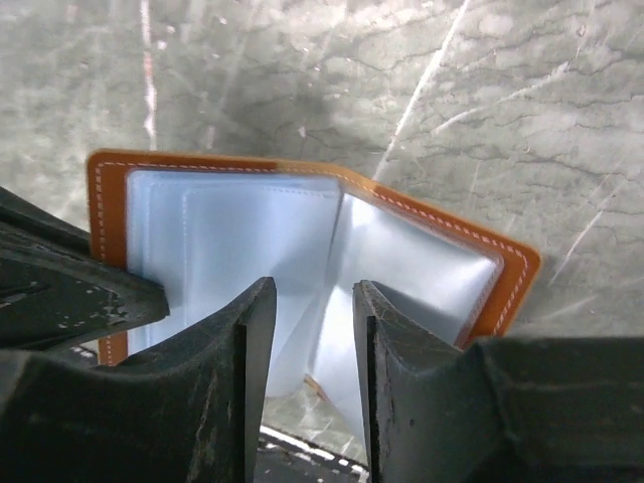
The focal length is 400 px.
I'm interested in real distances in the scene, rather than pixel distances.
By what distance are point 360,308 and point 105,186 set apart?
0.085 meters

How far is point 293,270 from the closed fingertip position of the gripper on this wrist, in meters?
0.012

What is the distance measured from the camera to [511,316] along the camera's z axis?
126 mm

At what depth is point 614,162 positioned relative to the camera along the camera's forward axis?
12.8cm

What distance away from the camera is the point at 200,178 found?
124 millimetres

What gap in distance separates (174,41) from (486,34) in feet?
0.439

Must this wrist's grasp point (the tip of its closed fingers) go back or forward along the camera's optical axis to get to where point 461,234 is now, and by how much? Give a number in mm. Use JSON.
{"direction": "back", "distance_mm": 25}

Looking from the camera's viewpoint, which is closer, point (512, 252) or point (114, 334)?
point (512, 252)

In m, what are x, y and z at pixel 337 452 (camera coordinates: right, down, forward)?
(0.004, 0.114, 0.209)

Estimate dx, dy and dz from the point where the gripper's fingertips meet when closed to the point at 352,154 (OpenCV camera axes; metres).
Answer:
(0.013, -0.051, 0.012)

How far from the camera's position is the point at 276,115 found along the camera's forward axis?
6.68 inches

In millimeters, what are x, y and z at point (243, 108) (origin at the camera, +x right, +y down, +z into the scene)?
(-38, -58, 175)

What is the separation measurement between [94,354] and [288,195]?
0.222 metres

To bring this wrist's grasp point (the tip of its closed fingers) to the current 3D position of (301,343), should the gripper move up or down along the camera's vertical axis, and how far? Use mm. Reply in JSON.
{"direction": "down", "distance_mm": 28}

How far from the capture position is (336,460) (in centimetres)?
21.1

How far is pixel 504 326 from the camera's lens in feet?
0.418

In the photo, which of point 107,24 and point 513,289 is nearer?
point 513,289

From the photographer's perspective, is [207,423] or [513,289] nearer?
[207,423]

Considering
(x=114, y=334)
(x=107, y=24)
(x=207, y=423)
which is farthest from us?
(x=107, y=24)

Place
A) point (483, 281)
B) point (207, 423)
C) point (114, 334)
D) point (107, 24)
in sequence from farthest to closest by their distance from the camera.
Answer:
point (107, 24) → point (114, 334) → point (483, 281) → point (207, 423)

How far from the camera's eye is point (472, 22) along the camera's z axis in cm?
13.3

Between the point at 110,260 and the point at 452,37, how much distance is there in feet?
0.451

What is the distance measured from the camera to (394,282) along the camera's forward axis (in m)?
0.139

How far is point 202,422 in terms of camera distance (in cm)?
6.8

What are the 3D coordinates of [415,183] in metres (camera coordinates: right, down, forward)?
(0.033, -0.022, 0.155)

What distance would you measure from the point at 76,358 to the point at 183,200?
0.226m

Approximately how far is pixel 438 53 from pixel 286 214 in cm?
7.9
